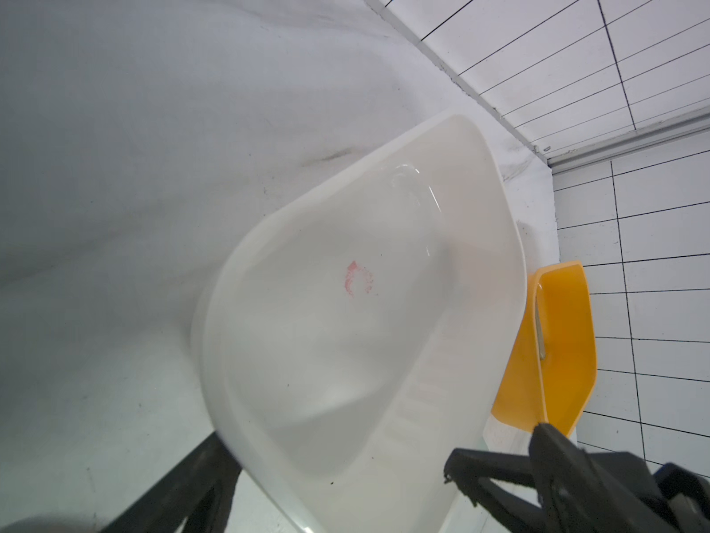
### Quick one: depth of the point at (82, 483)?
[A] 0.162 metres
[B] 0.114 metres
B

### how far away is the point at (44, 19) from the camera in this shot
[A] 0.395 metres
[B] 0.119 metres
[C] 0.217 metres
B

### Where along the depth axis is the point at (694, 391), counting from the camera?
[A] 0.464 metres
[B] 0.251 metres
A

### Please report the distance between the lens and the point at (240, 198).
[A] 0.087 metres
[B] 0.157 metres
[C] 0.048 metres
B

